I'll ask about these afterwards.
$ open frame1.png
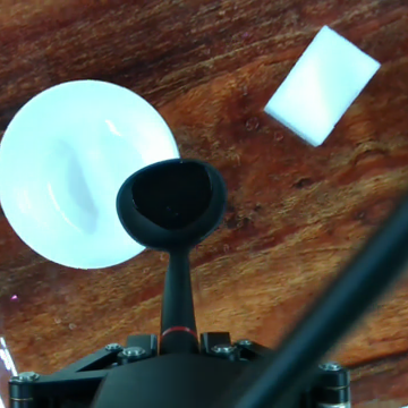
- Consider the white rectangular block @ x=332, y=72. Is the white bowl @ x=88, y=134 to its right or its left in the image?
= left
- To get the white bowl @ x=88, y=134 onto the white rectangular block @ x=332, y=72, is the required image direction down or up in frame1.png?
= up
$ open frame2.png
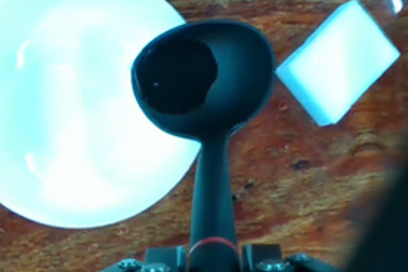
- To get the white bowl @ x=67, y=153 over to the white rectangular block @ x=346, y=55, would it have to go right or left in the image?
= right
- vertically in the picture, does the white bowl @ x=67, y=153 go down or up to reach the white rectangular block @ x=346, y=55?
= up
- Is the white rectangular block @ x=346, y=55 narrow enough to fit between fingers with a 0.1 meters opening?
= Yes
